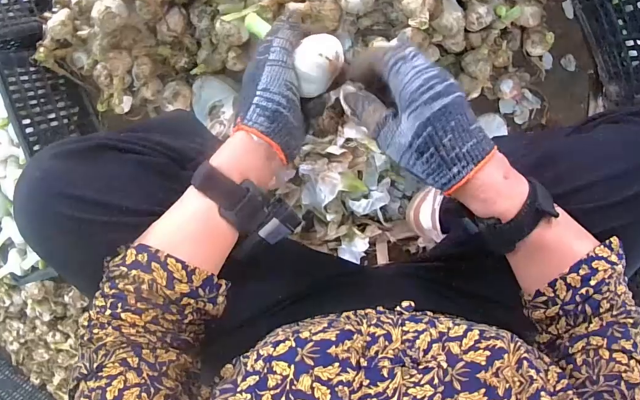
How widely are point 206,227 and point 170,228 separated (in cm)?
2.9

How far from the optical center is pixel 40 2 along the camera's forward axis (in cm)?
62.1

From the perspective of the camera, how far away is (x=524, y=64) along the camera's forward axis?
58.7cm

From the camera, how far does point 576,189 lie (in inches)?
10.52

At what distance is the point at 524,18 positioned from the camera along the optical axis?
514 mm

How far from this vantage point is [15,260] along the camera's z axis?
61.8cm

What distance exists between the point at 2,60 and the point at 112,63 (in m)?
0.232

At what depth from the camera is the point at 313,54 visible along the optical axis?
11.61 inches

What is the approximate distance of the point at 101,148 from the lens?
0.302m

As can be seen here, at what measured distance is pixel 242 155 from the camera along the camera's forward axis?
11.41 inches

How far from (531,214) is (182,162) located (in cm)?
31.9

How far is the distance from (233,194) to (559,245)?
0.265 metres

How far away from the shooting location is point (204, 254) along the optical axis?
289 mm

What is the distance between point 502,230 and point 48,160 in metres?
0.378

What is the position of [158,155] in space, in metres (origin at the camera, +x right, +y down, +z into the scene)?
(-0.154, -0.040, 0.340)

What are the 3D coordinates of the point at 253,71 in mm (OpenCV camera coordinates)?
(-53, -103, 291)

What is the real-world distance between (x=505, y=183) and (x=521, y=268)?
0.249 feet

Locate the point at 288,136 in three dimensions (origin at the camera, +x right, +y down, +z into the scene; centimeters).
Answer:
(-2.6, -5.2, 30.6)
